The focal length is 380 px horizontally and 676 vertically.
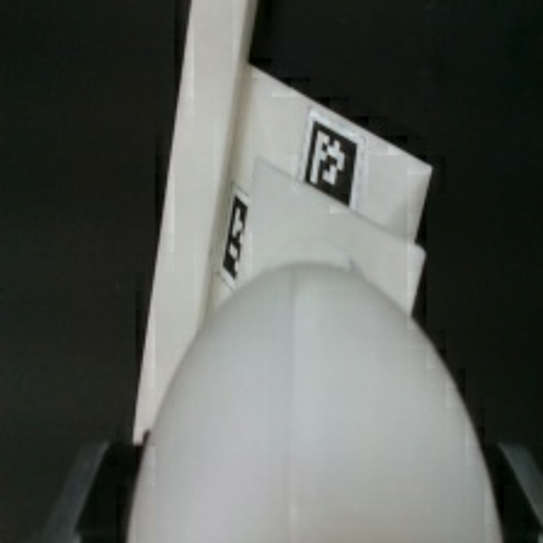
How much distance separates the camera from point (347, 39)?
0.567 ft

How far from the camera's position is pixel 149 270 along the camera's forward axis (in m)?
0.19

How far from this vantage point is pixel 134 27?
0.18m

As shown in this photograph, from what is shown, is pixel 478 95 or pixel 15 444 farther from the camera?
pixel 15 444

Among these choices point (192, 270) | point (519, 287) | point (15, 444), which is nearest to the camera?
point (192, 270)

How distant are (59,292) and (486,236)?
0.21m

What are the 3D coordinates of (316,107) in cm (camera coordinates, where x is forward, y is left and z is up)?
(16.9, -1.8, 4.0)

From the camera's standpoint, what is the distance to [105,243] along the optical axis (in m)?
0.19

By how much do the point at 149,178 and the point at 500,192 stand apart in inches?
6.52

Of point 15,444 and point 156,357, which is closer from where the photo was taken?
point 156,357

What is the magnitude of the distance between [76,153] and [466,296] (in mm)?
193

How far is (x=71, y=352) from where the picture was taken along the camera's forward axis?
20.1 centimetres

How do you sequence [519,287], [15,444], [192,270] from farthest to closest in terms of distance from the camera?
[15,444]
[519,287]
[192,270]

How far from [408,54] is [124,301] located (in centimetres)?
15.2

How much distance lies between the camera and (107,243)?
192mm

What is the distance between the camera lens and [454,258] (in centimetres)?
18.2

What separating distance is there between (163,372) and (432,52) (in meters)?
0.14

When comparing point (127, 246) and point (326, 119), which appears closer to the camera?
point (326, 119)

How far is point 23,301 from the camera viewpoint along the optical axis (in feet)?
0.65

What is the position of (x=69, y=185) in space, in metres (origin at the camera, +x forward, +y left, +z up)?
(0.189, 0.102, 0.023)

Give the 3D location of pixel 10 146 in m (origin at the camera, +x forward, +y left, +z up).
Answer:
(0.188, 0.130, 0.033)

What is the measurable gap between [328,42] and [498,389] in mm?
126

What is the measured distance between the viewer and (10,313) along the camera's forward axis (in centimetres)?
20.0
